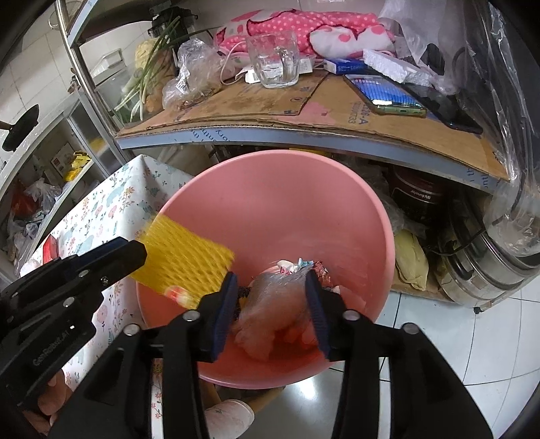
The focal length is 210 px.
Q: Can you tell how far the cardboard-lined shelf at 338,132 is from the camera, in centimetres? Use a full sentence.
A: From the lens, the cardboard-lined shelf at 338,132 is about 20.1 centimetres away.
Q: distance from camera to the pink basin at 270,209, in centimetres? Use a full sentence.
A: The depth of the pink basin at 270,209 is 26.8 centimetres.
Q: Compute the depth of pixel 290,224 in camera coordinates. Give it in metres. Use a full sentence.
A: Relative to the camera, pixel 290,224 sits at a depth of 0.285 metres.
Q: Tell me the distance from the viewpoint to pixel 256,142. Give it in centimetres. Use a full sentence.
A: Relative to the camera, pixel 256,142 sits at a depth of 27.7 centimetres.
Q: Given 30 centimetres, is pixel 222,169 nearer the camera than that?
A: yep
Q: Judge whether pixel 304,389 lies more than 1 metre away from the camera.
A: nope
